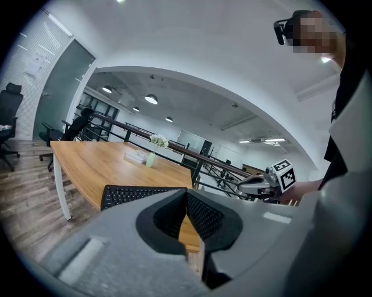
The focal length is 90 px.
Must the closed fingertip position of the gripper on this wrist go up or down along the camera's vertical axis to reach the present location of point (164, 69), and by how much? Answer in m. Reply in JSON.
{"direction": "up", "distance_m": 1.415}

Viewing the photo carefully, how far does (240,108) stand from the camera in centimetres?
324.1

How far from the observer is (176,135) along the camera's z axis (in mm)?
6090

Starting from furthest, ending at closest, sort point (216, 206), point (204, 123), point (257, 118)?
point (204, 123), point (257, 118), point (216, 206)

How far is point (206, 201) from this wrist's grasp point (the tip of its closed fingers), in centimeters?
4.1

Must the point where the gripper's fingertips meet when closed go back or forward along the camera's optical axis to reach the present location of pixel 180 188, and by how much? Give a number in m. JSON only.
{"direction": "forward", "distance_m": 0.400}

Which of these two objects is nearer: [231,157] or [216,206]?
[216,206]

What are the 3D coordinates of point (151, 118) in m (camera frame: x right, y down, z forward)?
(-2.518, -2.137, 6.037)

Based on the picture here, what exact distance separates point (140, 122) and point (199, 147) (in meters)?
4.774

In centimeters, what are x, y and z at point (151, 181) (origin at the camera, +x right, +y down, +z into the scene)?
(-22.2, 22.8, 52.5)

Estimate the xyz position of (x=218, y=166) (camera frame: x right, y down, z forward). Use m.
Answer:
(0.509, 0.302, 1.304)

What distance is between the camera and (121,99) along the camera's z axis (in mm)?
4345

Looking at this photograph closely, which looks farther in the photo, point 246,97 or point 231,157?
point 231,157

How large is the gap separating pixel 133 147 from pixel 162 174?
67.7cm

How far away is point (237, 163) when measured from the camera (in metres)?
6.048

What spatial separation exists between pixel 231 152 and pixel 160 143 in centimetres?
643.1

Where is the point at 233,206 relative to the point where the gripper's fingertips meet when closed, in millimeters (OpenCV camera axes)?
(29, -6, -54)

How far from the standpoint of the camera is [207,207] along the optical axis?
6.5 cm

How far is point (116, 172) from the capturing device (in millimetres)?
433

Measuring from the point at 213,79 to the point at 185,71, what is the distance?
0.482 meters

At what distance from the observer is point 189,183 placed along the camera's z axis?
0.746 metres

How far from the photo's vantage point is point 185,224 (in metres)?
0.311

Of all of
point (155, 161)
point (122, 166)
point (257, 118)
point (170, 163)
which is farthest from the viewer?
point (257, 118)

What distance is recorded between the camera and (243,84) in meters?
1.177

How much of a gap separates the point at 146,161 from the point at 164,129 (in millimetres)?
5546

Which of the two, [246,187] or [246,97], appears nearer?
[246,187]
